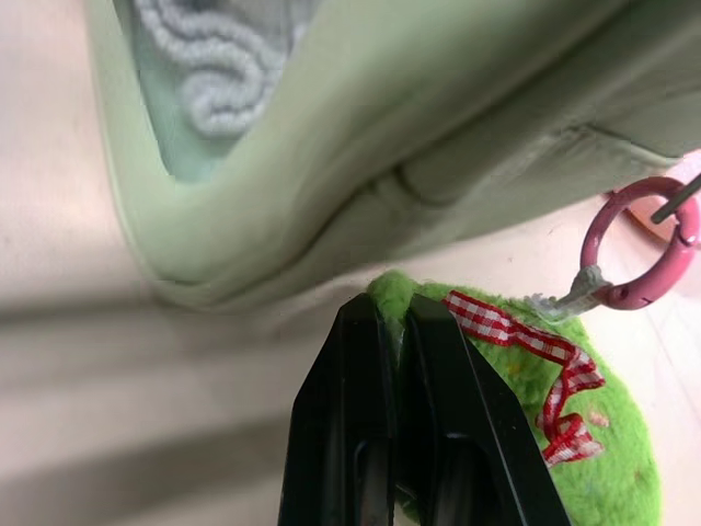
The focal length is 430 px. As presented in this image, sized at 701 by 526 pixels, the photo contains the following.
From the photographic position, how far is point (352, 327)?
0.249 feet

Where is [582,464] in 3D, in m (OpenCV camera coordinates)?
(0.050, 0.042, 0.089)

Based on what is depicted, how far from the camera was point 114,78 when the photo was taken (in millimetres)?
106

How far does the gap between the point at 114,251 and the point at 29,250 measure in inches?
0.62

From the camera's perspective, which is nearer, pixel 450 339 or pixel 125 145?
pixel 450 339

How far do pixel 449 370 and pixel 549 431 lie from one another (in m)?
0.04

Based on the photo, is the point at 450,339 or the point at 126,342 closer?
the point at 450,339

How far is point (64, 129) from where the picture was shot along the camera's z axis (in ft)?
0.33

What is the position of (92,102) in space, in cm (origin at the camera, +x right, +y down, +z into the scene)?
(-6.1, -3.9, 10.3)

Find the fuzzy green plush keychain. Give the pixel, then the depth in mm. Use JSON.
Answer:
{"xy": [548, 433], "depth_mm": 88}

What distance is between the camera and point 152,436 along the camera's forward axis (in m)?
0.09

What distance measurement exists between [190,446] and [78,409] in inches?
0.95

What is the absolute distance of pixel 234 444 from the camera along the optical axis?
99 mm

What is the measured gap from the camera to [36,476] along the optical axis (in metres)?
0.08

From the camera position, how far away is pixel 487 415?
63mm

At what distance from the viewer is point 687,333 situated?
238mm
